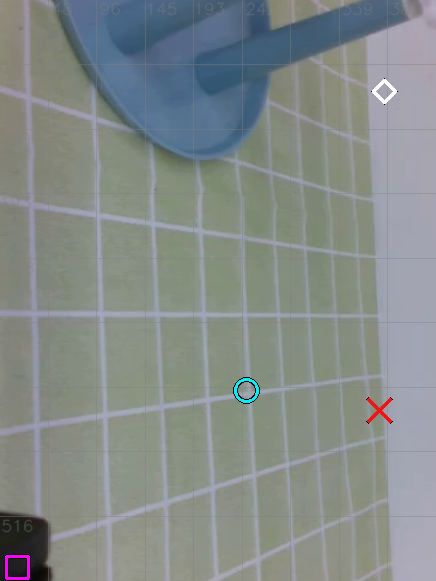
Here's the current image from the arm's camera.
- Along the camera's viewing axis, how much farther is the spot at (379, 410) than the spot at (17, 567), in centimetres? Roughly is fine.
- 46 centimeters
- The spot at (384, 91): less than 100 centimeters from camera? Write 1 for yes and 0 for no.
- 1
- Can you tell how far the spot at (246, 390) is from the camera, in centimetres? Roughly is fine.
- 42 centimeters
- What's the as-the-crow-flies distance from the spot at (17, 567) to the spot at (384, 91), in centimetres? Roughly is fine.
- 55 centimeters
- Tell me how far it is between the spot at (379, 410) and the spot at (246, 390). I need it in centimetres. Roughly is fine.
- 18 centimeters
